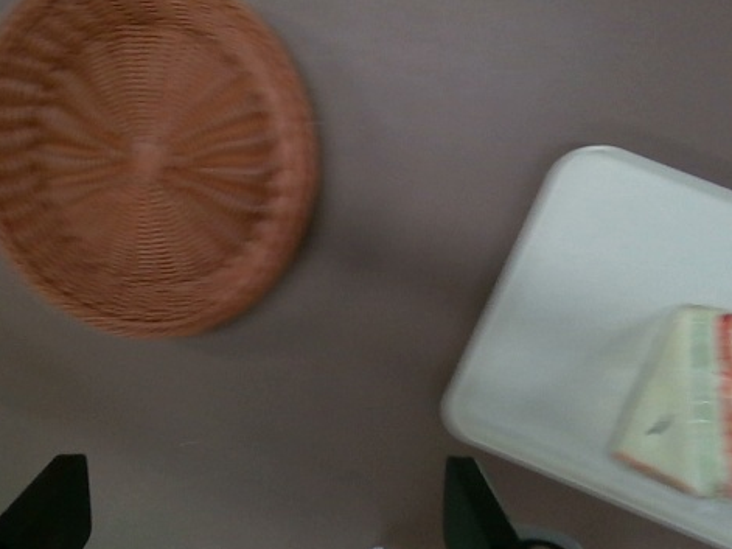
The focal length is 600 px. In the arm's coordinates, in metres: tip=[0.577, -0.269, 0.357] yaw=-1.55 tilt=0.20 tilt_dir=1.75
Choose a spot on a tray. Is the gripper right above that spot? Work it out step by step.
Tray: at (578, 310)
Spot straight below the gripper: (381, 249)
Gap right in the image ≈ 0.159 m
Gap up in the image ≈ -0.046 m
Image right, in the arm's axes = (cos(yaw), sin(yaw)) = (cos(-1.55), sin(-1.55)) = (0.021, -1.000)
Image up, in the arm's axes = (-sin(yaw), cos(yaw)) = (1.000, 0.021)
Move = gap right × image right + gap up × image up = 0.159 × (0.021, -1.000) + (-0.046) × (1.000, 0.021) = (-0.043, -0.160) m
Goal = tip + move = (0.577, -0.269) + (-0.043, -0.160) = (0.534, -0.429) m
Distance to move = √((-0.043)² + (-0.160)²) = 0.166 m
Lined up (within 0.02 m)? 0.166 ≥ 0.02, so no
